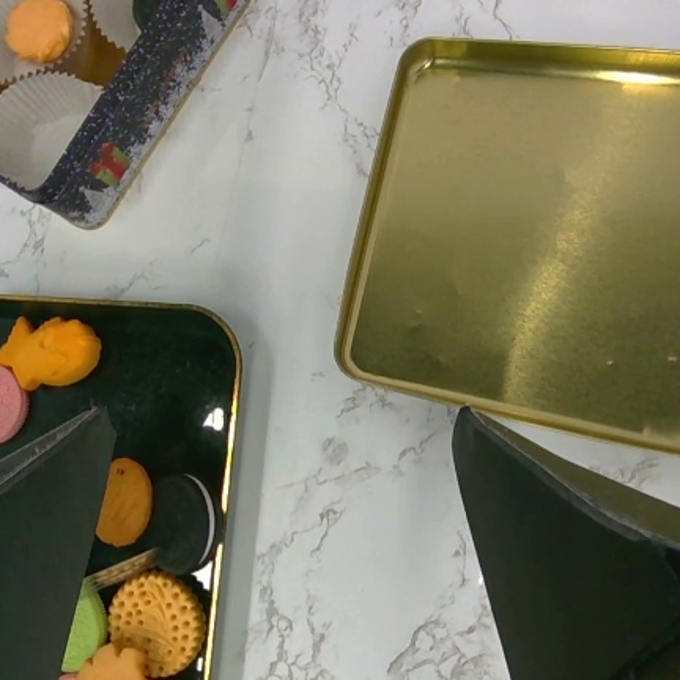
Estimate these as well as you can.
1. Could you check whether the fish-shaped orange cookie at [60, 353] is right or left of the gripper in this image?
Left
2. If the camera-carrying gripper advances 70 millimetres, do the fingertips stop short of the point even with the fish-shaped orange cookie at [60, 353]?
Yes
